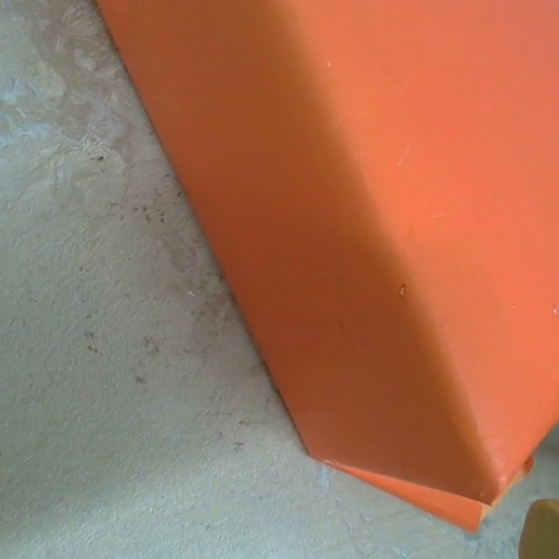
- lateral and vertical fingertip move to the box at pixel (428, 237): right: 40mm, then up: 38mm
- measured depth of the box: 119mm
